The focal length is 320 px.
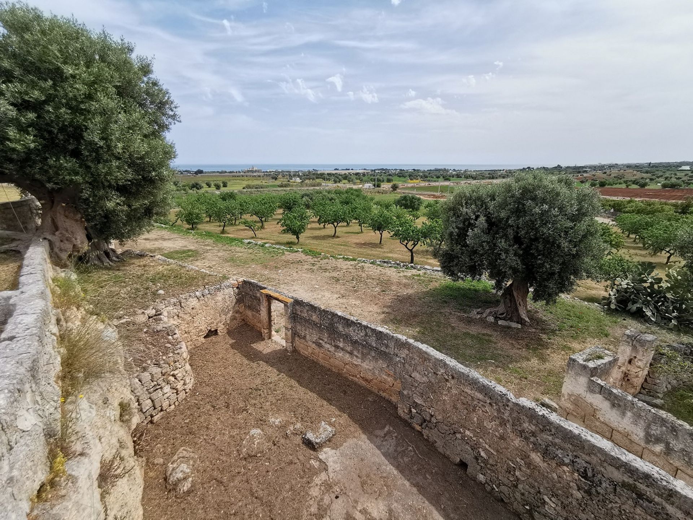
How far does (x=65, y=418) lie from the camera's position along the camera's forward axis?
4219 millimetres

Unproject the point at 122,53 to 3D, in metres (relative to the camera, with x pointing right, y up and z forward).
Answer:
(-8.57, 7.88, 12.20)

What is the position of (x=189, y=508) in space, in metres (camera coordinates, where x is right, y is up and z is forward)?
(-2.86, -4.52, 5.82)

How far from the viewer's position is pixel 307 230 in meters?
41.8

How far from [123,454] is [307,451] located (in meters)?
3.48

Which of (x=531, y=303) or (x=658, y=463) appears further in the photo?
(x=531, y=303)

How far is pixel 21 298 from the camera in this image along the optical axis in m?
5.44

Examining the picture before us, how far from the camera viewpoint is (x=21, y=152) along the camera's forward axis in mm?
9625

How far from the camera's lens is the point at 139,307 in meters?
10.3

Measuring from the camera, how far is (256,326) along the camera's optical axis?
1223 centimetres

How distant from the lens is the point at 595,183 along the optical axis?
2916 inches

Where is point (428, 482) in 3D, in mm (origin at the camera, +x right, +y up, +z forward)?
(1626, -4433, 6348)

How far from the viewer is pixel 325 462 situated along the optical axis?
6.70 metres

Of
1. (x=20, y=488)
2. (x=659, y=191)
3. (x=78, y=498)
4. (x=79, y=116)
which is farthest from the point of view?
(x=659, y=191)

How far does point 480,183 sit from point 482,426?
36.3 ft

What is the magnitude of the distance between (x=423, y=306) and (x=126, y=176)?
12732mm

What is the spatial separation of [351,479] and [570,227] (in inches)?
414

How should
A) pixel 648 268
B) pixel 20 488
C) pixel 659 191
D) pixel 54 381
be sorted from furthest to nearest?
pixel 659 191
pixel 648 268
pixel 54 381
pixel 20 488

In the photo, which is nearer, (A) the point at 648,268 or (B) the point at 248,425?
(B) the point at 248,425

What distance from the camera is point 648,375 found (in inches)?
354

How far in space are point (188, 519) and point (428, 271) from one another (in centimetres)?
1691

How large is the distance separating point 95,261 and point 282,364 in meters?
10.6

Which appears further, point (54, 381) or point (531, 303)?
point (531, 303)
